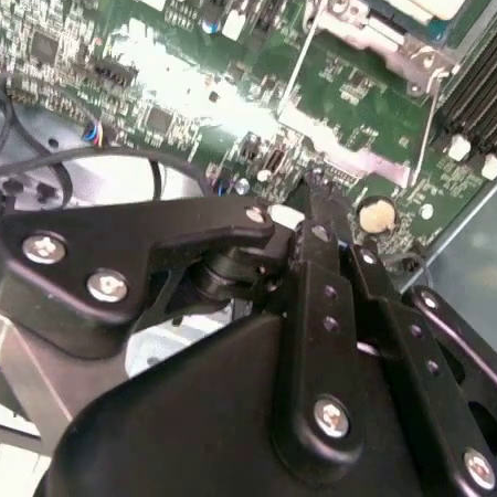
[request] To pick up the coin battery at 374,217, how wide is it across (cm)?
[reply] 2.1 cm
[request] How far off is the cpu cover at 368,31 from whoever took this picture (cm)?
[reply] 18.4 cm
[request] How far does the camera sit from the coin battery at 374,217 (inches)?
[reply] 9.3 in
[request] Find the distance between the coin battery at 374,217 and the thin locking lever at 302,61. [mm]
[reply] 89 mm
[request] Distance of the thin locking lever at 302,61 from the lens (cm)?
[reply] 19.8 cm
